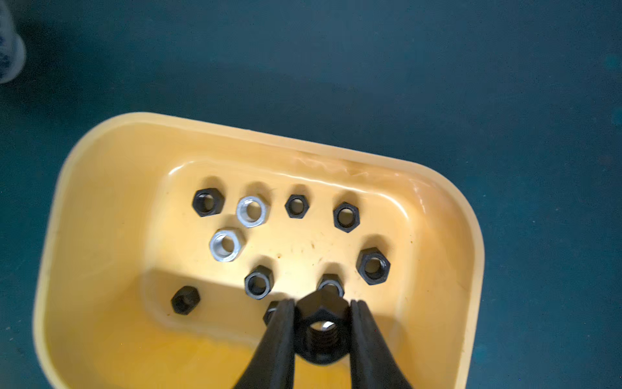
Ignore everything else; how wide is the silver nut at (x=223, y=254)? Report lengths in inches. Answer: The breadth of the silver nut at (x=223, y=254) is about 1.1 in.
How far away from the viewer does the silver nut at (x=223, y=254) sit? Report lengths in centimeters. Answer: From the viewpoint of this photo, the silver nut at (x=223, y=254) is 18.2 cm away.
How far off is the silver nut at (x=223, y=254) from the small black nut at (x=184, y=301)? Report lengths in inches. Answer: The direct distance between the small black nut at (x=184, y=301) and the silver nut at (x=223, y=254) works out to 1.9 in.
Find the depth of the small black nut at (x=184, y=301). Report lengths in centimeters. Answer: From where the picture was taken, the small black nut at (x=184, y=301) is about 18.1 cm away.
